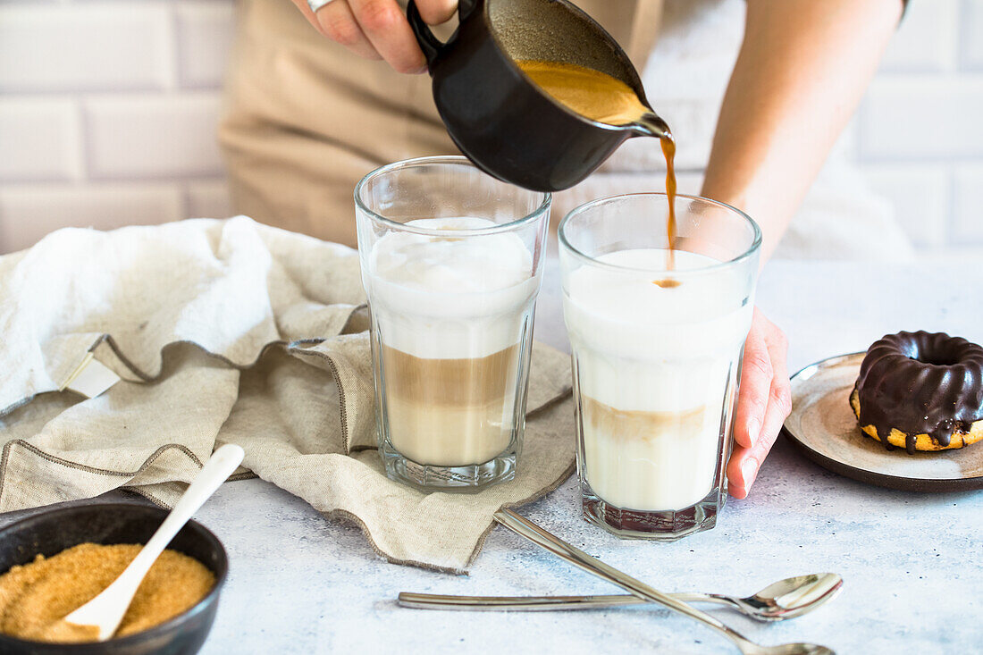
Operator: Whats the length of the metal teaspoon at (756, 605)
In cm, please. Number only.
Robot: 17.0
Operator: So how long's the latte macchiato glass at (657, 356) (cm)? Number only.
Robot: 14.0
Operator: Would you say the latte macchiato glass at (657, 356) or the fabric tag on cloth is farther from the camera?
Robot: fabric tag on cloth
